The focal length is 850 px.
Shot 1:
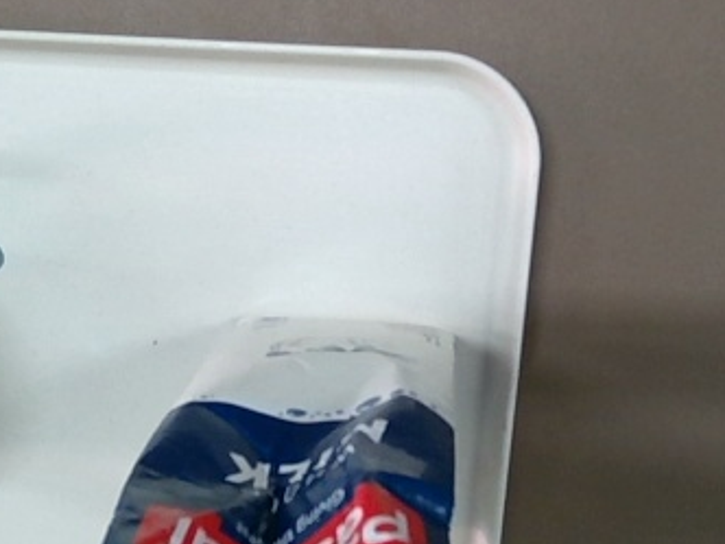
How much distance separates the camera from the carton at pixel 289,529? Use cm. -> 12.8 cm
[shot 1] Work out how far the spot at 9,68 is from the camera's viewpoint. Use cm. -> 29.7 cm
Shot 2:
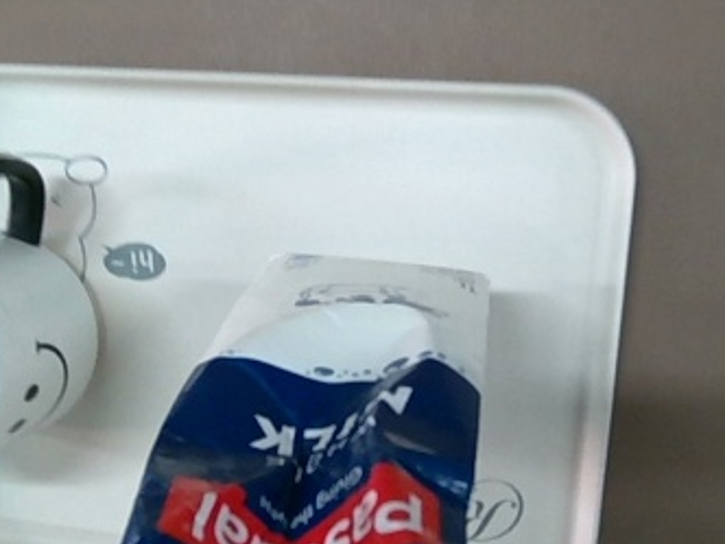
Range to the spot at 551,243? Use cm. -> 33.2 cm
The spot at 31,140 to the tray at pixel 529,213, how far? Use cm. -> 21.4 cm
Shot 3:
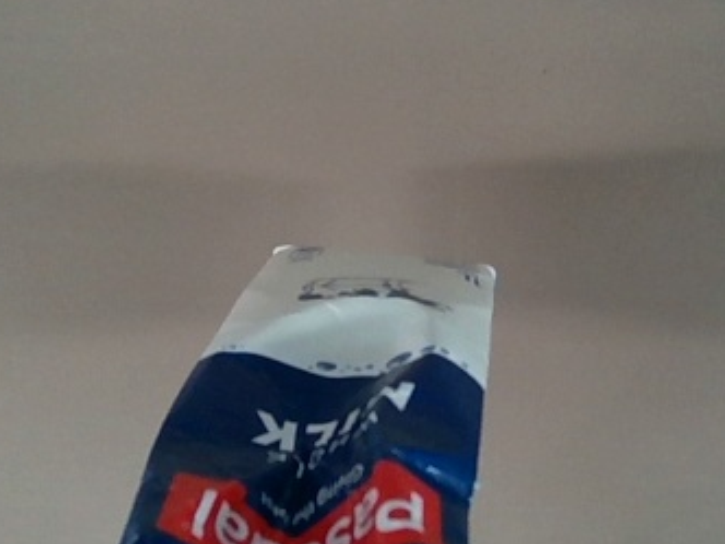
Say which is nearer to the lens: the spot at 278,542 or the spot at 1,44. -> the spot at 278,542
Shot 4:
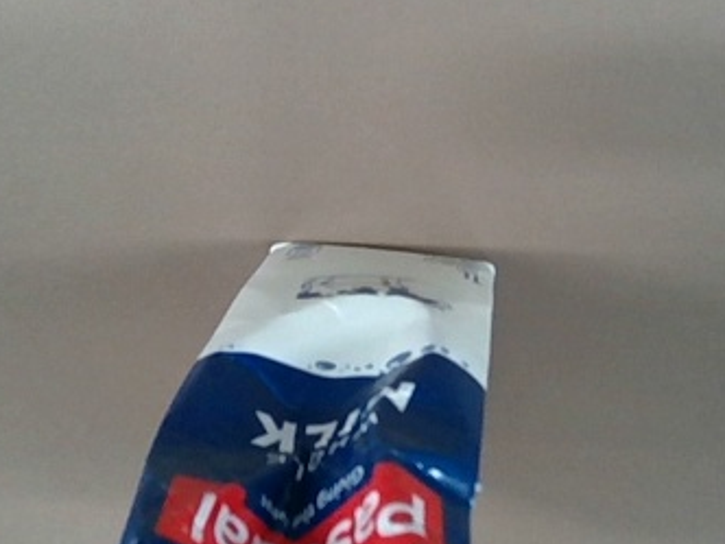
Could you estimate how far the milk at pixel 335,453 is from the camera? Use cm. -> 12.9 cm
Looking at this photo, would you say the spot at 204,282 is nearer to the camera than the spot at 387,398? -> no
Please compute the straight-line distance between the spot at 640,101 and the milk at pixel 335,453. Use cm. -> 17.4 cm
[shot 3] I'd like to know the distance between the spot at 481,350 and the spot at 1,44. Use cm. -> 33.8 cm
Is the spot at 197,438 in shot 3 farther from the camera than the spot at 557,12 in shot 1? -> no
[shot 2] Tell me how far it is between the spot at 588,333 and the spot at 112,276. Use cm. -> 20.1 cm
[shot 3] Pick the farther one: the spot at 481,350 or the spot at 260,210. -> the spot at 260,210
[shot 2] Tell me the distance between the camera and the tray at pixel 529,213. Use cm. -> 33.3 cm
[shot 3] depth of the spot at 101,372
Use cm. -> 51.2 cm
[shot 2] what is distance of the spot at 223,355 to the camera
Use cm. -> 15.7 cm
